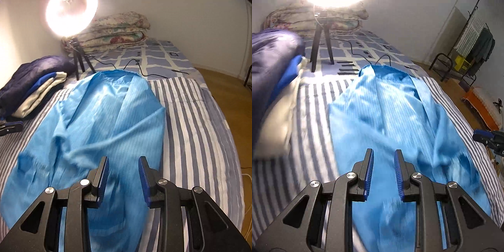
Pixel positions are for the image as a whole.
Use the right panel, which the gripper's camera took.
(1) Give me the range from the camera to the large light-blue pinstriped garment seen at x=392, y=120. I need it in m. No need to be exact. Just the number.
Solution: 0.24
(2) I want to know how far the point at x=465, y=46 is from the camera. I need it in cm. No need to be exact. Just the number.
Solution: 123
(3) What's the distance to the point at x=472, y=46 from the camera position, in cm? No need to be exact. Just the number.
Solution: 123
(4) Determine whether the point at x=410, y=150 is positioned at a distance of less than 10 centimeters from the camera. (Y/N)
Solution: N
